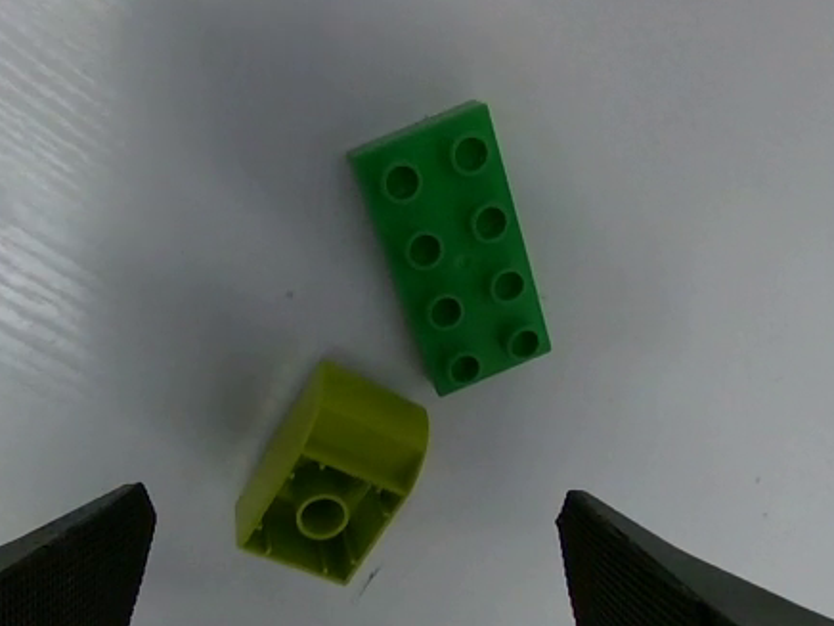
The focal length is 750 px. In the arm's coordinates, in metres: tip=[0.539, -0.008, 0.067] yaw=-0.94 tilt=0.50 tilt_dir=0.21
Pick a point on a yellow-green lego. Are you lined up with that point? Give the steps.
Yellow-green lego: pixel (339, 466)
Where the gripper would land: (329, 432)
Error right in the image ≈ 0.001 m
Error up in the image ≈ -0.007 m
Image right, in the arm's axes = (cos(yaw), sin(yaw)) = (cos(-0.94), sin(-0.94)) = (0.590, -0.808)
Image up, in the arm's axes = (-sin(yaw), cos(yaw)) = (0.808, 0.590)
Move = error right × image right + error up × image up = 0.001 × (0.590, -0.808) + (-0.007) × (0.808, 0.590) = (-0.005, -0.005) m
New position = tip + move = (0.539, -0.008) + (-0.005, -0.005) = (0.534, -0.013) m
Distance to move = √((-0.005)² + (-0.005)²) = 0.007 m
Lined up (within 0.02 m)? 0.007 < 0.02, so yes
